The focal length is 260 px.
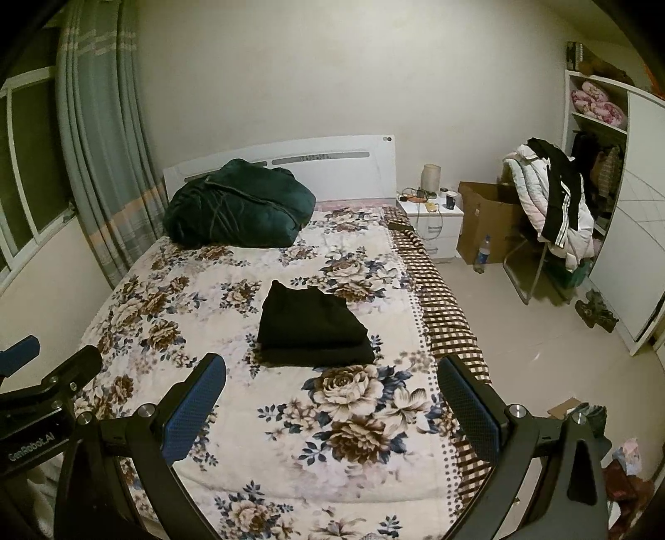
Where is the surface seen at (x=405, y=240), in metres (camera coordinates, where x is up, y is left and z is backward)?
(0.209, -0.361, -1.208)

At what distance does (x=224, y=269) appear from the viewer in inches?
43.43

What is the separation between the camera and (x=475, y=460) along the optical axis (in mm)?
426

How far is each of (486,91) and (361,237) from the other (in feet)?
5.127

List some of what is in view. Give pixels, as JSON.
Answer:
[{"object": "wardrobe", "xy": [631, 232]}]

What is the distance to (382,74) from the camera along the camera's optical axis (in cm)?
122.2

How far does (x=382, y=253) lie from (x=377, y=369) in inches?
23.61

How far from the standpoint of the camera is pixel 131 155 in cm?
115.4

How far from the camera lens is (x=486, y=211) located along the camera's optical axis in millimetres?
1454

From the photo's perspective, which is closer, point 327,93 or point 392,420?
point 392,420

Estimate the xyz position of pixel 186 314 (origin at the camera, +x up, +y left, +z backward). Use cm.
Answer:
(-12.5, 57.6, -88.2)

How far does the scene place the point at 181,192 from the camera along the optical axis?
4.633 feet

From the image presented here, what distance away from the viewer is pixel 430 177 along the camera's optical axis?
1634mm

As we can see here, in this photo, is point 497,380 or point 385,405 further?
point 497,380

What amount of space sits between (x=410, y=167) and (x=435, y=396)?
1.585 metres

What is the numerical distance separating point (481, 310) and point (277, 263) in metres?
1.270

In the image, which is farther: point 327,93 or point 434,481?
point 327,93

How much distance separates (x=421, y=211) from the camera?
1.552m
